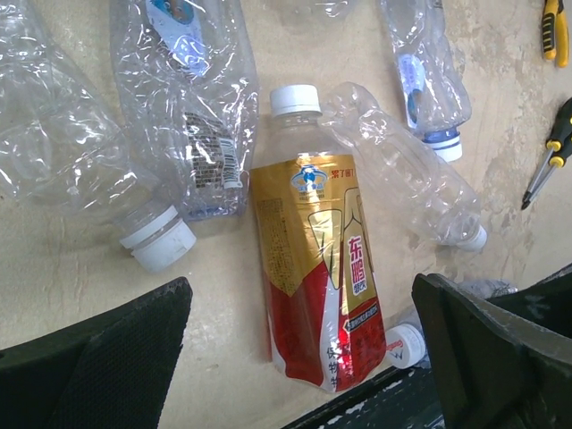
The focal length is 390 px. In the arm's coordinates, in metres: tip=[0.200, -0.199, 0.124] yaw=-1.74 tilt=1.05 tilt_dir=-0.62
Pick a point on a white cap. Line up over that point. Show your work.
White cap: at (294, 98)
Going straight down, the gripper lands at: (204, 264)
Error right in the picture ≈ 0.035 m
Error up in the picture ≈ 0.099 m
Picture right, in the arm's axes = (cos(yaw), sin(yaw)) = (cos(-1.74), sin(-1.74)) = (-0.168, -0.986)
Picture up, in the arm's axes = (-sin(yaw), cos(yaw)) = (0.986, -0.168)
Move = error right · picture right + error up · picture up = 0.035 · (-0.168, -0.986) + 0.099 · (0.986, -0.168) = (0.092, -0.051) m
Goal = tip + move = (0.200, -0.199) + (0.092, -0.051) = (0.292, -0.250) m
Distance to move = √(0.092² + (-0.051)²) = 0.105 m
Lined up before the move (within 0.02 m)? 0.105 ≥ 0.02, so no
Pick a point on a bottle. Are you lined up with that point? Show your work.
Bottle: at (325, 316)
Going straight down, the gripper lands at: (204, 264)
Error right in the picture ≈ 0.048 m
Error up in the picture ≈ -0.028 m
Picture right, in the arm's axes = (cos(yaw), sin(yaw)) = (cos(-1.74), sin(-1.74)) = (-0.168, -0.986)
Picture up, in the arm's axes = (-sin(yaw), cos(yaw)) = (0.986, -0.168)
Move = error right · picture right + error up · picture up = 0.048 · (-0.168, -0.986) + (-0.028) · (0.986, -0.168) = (-0.036, -0.043) m
Goal = tip + move = (0.200, -0.199) + (-0.036, -0.043) = (0.164, -0.242) m
Distance to move = √((-0.036)² + (-0.043)²) = 0.056 m
Lined up (within 0.02 m)? 0.056 ≥ 0.02, so no
